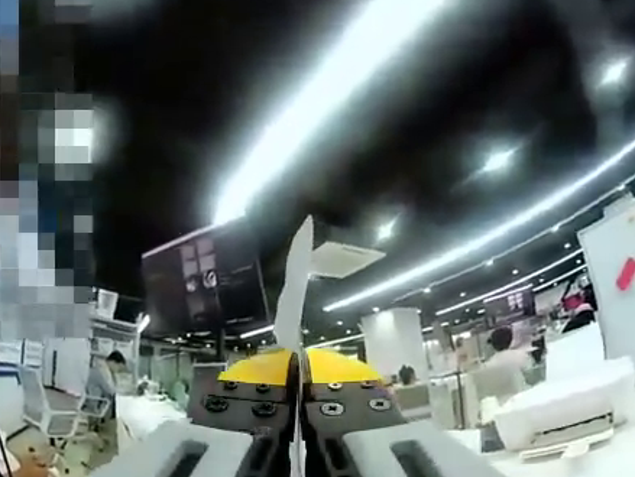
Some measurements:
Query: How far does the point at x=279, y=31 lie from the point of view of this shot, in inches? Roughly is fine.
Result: Roughly 61 inches from the viewpoint.
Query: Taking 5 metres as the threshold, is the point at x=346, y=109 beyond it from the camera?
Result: No.
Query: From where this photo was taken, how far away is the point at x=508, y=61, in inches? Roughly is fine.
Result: Close to 70 inches.
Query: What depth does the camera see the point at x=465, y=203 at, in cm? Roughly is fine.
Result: Approximately 333 centimetres.
